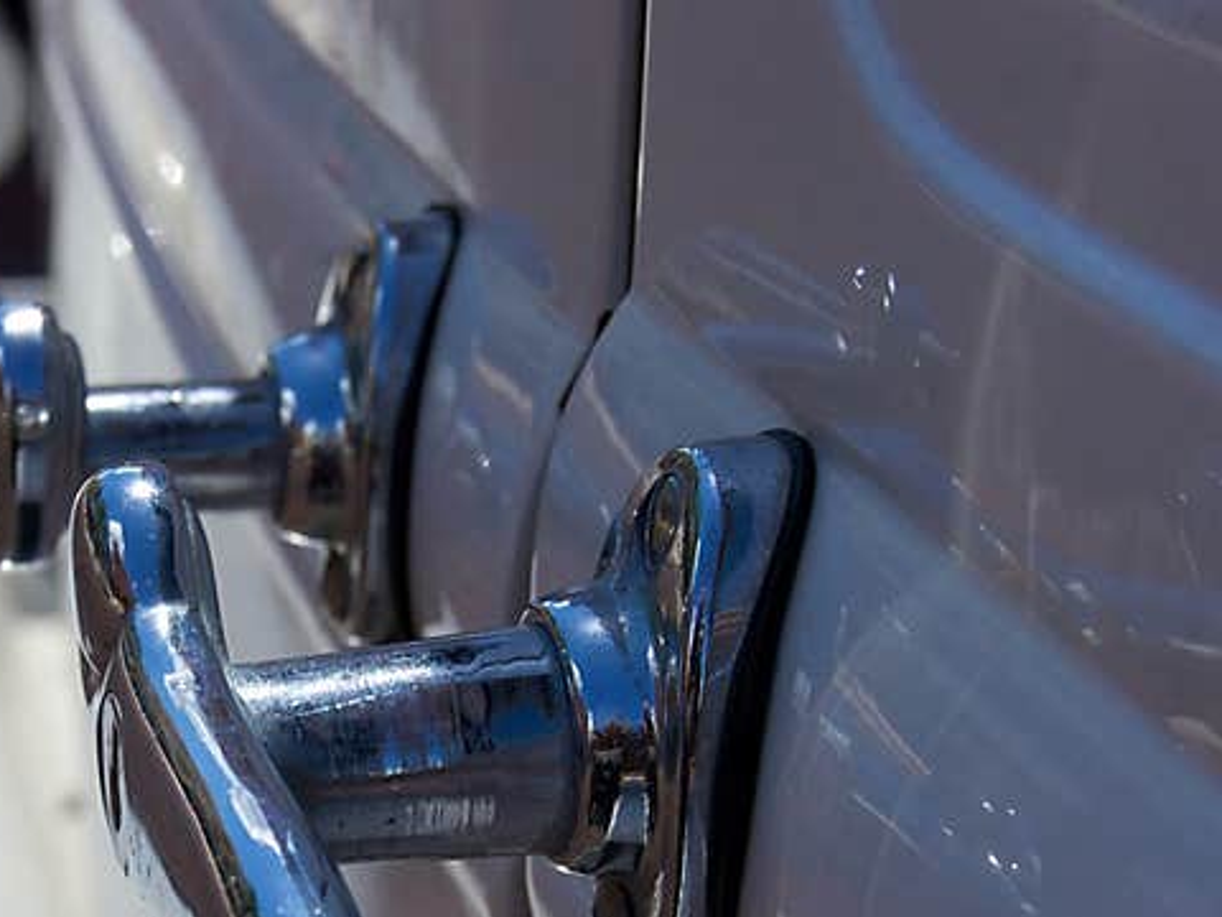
Prompt: What depth would a depth sensor at the camera report for pixel (846,261)?
a) 43 centimeters
b) 84 centimeters
Response: a

Prompt: Depth comparison between pixel (894,261) and pixel (411,477): which is farther?
a) pixel (894,261)
b) pixel (411,477)
Response: b

Prompt: How far off is pixel (627,370) from pixel (846,261)?
a) 6 centimeters
b) 2 centimeters
c) 3 centimeters
Response: a

Prompt: The curved handle lever at (431,778) — depth?
a) 47 centimeters
b) 30 centimeters
Response: a

Prompt: How much distance lies between pixel (894,261) and the curved handle lever at (431,778), point to point?
a) 6 centimeters
b) 8 centimeters
Response: b

